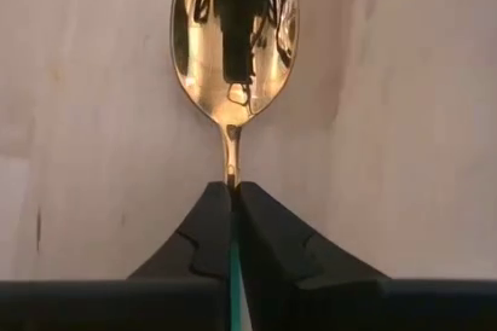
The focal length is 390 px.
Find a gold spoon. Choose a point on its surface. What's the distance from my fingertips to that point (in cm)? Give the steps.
Where the fingertips would meet: pixel (237, 198), depth: about 10.9 cm
Gold spoon: pixel (233, 12), depth: about 10.6 cm
Ahead = object depth - fingertip depth = 10.6 - 10.9 = -0.3 cm
Right of the fingertips: about -0.1 cm
Down from the fingertips: about -5.1 cm
Total distance = sqrt(ahead^2 + right^2 + down^2) = sqrt((-0.3)^2 + (-0.1)^2 + (-5.1)^2) = 5.1 cm
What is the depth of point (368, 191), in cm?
12.7
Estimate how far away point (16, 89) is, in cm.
11.9
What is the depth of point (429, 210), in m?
0.129
